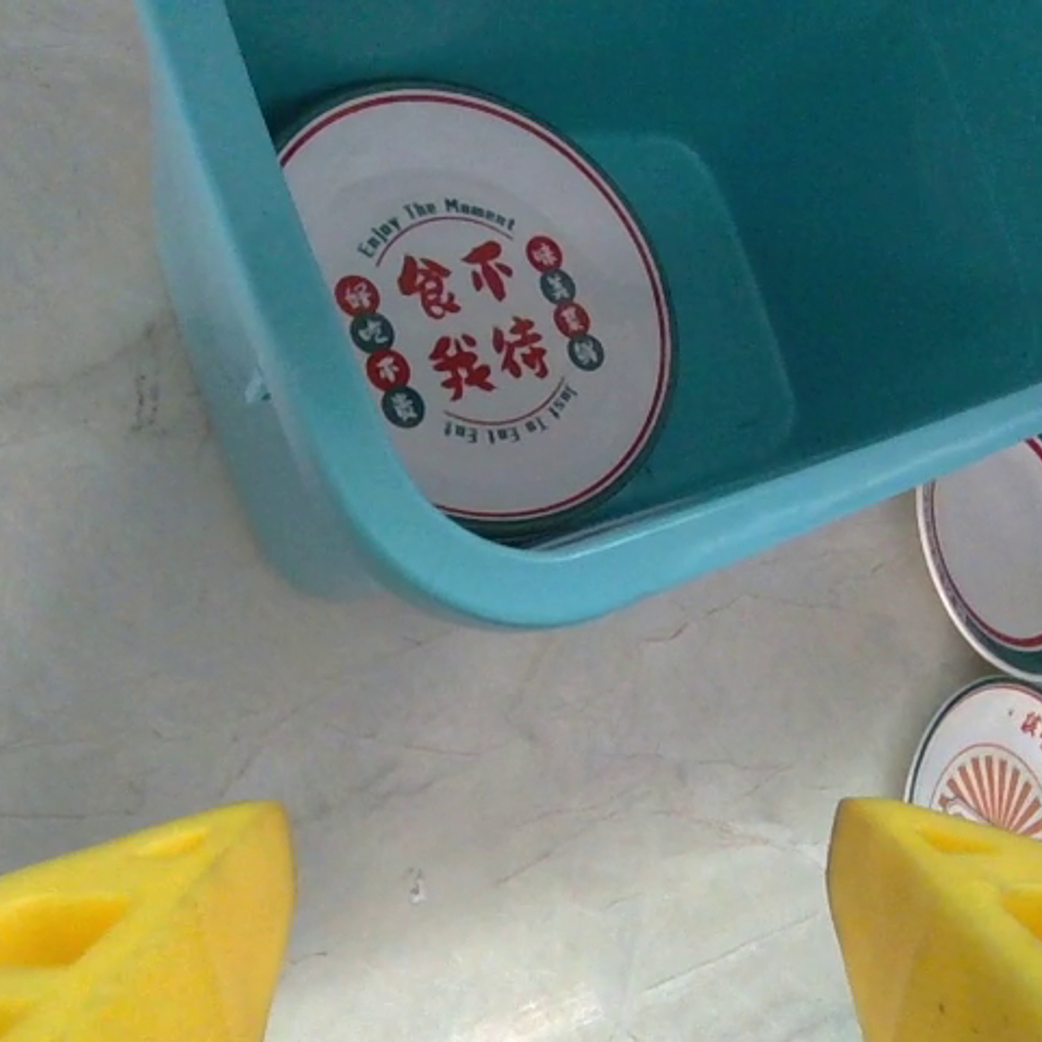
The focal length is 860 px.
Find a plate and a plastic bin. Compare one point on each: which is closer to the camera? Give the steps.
Plate: at (491, 270), depth ≈ 34.0 cm
Plastic bin: at (897, 200), depth ≈ 37.9 cm
Compare the depths: 34.0 < 37.9
Answer: plate
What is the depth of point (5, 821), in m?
0.26
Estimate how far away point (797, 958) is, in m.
0.39
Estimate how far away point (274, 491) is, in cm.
28.7
